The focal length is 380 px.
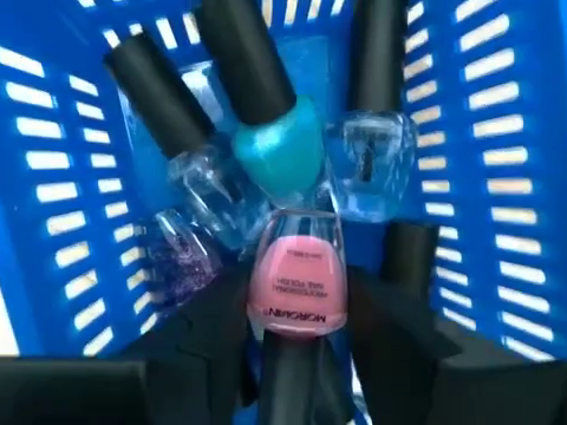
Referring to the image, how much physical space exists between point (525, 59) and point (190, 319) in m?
0.086

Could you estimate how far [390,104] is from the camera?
106mm

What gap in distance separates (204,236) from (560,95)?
0.297 ft

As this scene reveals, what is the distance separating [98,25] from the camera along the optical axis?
90 millimetres

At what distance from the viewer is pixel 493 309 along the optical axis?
10.9cm

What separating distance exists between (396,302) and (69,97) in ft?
0.301

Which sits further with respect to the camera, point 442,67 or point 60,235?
point 442,67

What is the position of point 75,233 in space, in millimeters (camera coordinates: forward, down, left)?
(86, 5, 49)

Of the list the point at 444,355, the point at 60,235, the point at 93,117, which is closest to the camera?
the point at 444,355

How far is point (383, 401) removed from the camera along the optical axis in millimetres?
79

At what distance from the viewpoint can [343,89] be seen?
0.125 m

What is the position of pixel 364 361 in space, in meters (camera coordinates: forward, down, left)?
(0.088, 0.034, -0.018)

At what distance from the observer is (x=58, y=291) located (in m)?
0.077

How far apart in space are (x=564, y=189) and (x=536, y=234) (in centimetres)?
1.3

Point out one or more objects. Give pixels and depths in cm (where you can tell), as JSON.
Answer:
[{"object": "pink nail polish bottle", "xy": [293, 283], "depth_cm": 9.0}, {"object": "teal bottle", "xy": [280, 150]}]

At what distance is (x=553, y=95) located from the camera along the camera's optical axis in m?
0.078

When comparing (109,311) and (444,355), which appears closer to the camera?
(444,355)

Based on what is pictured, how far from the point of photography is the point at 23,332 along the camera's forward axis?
68 millimetres
